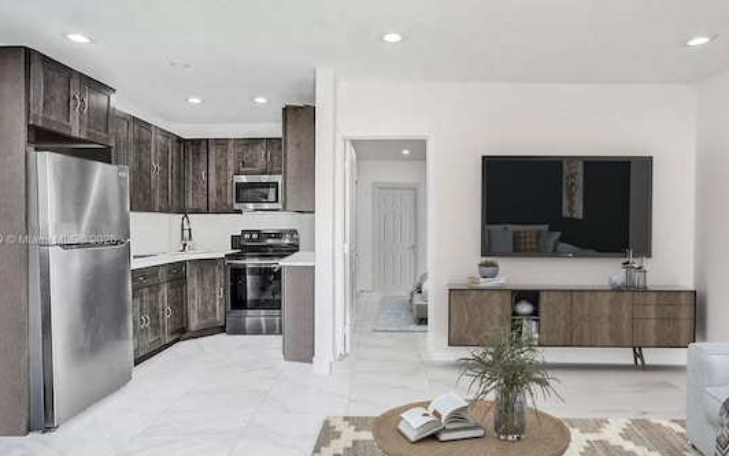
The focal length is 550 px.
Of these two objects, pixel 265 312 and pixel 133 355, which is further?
pixel 265 312

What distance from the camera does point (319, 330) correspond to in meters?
4.49

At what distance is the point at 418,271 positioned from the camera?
9548 mm

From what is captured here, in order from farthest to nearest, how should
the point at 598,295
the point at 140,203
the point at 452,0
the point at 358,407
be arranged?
the point at 140,203, the point at 598,295, the point at 358,407, the point at 452,0

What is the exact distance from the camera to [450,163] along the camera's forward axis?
4.89 metres

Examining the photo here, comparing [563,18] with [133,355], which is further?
[133,355]

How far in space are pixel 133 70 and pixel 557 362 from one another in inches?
170

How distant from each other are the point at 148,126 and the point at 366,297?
14.7ft

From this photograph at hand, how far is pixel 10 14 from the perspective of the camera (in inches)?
129

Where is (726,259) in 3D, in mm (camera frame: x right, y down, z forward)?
(2865, 250, 4261)

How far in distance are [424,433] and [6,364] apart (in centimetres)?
262

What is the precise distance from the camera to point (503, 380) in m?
2.12

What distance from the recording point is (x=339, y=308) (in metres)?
4.79

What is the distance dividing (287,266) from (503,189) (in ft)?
6.62

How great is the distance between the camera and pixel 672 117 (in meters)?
4.78

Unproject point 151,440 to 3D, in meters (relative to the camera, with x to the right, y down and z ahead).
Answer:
(-1.23, 1.23, 3.17)

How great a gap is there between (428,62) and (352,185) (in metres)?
2.08

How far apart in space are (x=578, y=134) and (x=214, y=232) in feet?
14.0

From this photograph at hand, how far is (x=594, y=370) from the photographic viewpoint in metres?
4.62

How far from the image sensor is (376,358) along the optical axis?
197 inches

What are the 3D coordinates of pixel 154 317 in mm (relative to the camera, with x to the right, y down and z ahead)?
(-1937, 824, 5108)

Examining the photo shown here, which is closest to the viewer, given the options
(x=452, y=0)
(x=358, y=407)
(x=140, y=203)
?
(x=452, y=0)

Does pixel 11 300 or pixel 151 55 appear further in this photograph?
pixel 151 55
